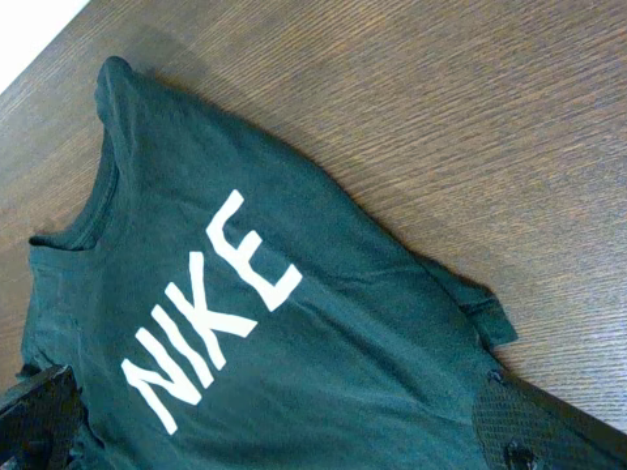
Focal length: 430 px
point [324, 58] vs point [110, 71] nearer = Point [324, 58].
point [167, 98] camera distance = 30.5 centimeters.
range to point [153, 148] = 31.8 centimeters.
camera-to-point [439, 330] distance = 24.4 centimeters.
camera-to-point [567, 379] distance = 24.1 centimeters.
